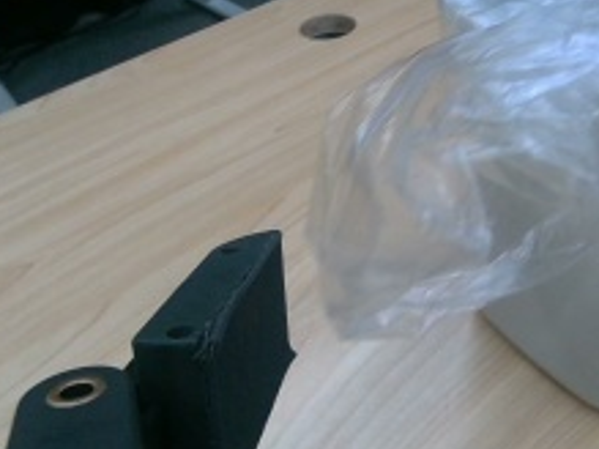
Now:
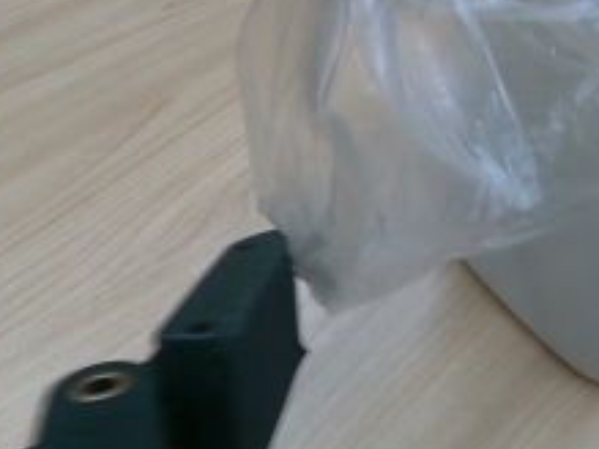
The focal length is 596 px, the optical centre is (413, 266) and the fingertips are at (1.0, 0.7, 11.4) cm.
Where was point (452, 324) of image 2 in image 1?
[481, 373]
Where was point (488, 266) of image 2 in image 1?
[508, 319]
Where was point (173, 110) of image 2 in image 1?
[284, 207]
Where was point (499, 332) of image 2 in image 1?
[520, 376]
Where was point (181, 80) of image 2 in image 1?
[290, 185]
